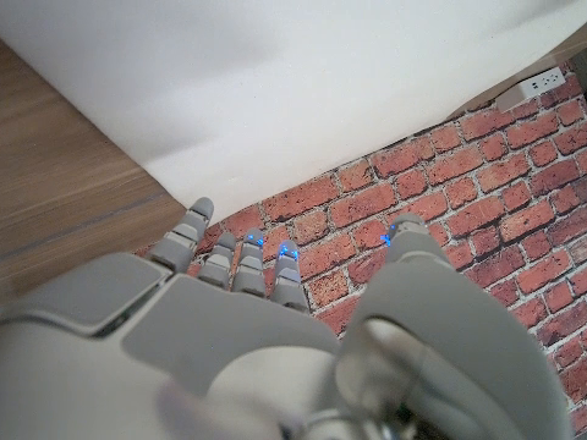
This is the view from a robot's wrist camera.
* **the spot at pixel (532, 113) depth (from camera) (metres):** 0.846
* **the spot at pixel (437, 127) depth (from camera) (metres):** 0.765
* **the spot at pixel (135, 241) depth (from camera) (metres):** 0.489
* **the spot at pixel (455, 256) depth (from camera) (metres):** 0.721
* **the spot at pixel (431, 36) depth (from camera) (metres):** 0.274
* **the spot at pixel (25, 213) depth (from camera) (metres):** 0.239
